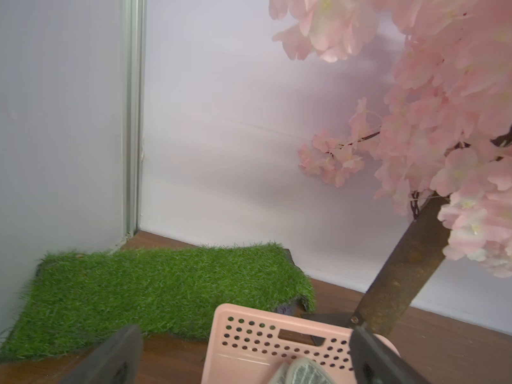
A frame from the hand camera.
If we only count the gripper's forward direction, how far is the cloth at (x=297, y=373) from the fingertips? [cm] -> 9.5cm
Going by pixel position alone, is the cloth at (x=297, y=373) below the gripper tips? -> yes
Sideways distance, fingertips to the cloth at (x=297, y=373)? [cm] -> 7.3cm right
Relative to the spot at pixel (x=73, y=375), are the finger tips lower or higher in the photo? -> higher
